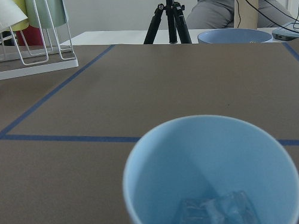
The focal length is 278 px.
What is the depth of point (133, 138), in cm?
29.9
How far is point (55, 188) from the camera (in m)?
0.234
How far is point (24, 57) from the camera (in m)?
0.592
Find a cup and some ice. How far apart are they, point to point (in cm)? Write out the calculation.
Cup: pixel (214, 169), depth ≈ 19.9 cm
Ice: pixel (219, 211), depth ≈ 18.8 cm
Gap in the image plane ≈ 2.5 cm
Depth gap = 19.9 − 18.8 = 1.1 cm
Distance = √(gap in the image plane² + depth gap²) = √(2.5² + 1.1²) = 2.7 cm
